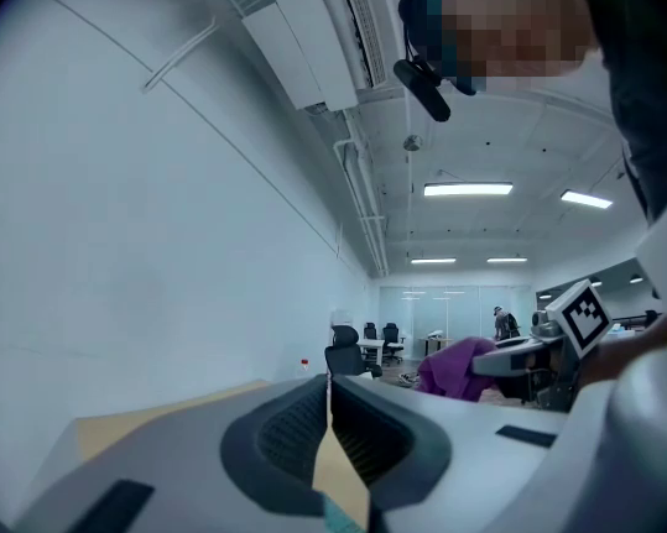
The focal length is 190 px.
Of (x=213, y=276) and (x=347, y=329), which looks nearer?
(x=213, y=276)

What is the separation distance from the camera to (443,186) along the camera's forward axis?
200.6 cm

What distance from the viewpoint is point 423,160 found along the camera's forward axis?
2.568 m

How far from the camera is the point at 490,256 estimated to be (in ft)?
14.814

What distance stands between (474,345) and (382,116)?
2.761 meters

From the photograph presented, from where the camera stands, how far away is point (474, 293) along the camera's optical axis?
4.365m

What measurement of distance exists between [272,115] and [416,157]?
217.0cm

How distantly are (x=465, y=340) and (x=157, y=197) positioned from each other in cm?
105.4

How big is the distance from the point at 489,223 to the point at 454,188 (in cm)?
284.7

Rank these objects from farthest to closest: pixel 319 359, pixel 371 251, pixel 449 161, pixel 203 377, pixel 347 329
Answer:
1. pixel 371 251
2. pixel 449 161
3. pixel 319 359
4. pixel 347 329
5. pixel 203 377

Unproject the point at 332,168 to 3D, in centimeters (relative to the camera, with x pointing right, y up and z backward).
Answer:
(-0.9, 135.9, -246.2)

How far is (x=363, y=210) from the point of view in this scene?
2.652 m

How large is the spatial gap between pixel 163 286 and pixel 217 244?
1.156 feet

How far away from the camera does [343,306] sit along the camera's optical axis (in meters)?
2.883

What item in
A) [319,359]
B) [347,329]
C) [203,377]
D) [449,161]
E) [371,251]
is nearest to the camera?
[203,377]

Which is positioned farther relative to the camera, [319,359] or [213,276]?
[319,359]

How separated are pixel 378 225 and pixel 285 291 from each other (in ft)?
6.925

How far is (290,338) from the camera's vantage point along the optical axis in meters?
1.455

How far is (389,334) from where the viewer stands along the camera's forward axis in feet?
15.112

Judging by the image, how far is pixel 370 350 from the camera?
3.508m

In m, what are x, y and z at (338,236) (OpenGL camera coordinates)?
(0.076, 0.455, -2.846)

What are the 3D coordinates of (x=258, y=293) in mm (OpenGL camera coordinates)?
(-491, -173, -1149)
